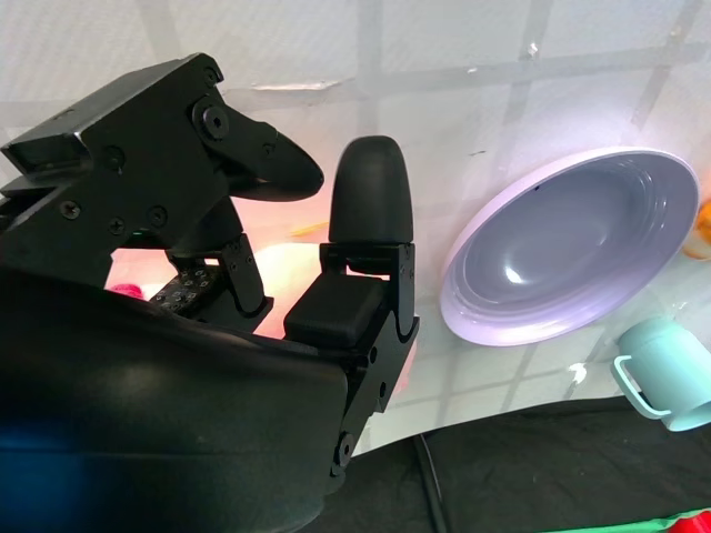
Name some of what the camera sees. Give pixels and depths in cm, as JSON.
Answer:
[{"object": "plate", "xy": [567, 255], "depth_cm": 34.6}]

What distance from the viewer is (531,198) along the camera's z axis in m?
0.293

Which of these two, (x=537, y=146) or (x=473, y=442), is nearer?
(x=537, y=146)

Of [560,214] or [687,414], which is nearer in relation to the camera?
[560,214]

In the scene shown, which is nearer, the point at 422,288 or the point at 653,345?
the point at 422,288

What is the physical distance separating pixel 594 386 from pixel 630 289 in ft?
0.884

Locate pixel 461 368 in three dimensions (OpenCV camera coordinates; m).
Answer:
(0.106, 0.102, 0.453)

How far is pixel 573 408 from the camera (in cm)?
90.3

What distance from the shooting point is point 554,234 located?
0.326 metres

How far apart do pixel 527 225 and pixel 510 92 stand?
0.106 m

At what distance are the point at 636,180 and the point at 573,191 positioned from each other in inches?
1.55

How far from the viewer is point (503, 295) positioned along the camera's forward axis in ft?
1.189

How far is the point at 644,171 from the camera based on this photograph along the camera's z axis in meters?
0.280

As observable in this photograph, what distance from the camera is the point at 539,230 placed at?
0.320 metres

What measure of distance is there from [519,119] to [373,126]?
8.8 cm

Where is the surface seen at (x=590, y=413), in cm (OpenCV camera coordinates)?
(47.9, 29.7, 89.7)

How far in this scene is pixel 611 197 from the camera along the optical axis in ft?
1.002

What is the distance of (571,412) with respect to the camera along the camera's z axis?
0.895 metres
